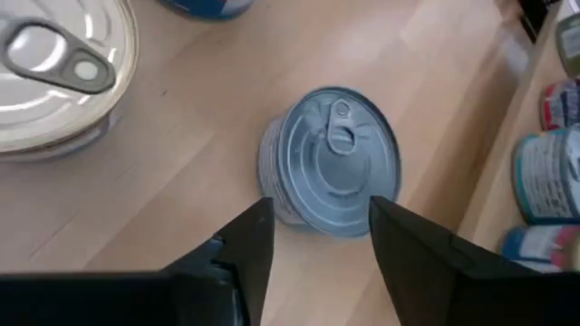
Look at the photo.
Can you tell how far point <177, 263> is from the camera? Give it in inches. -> I'd estimate 2.5 in.
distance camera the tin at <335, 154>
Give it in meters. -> Estimated at 0.165 m.
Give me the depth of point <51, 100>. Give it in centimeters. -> Looks like 9.8 cm.
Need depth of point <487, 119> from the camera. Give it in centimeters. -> About 30.9 cm from the camera.
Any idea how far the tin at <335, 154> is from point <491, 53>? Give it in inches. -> It comes to 11.7 in.
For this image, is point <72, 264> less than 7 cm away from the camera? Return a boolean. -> False
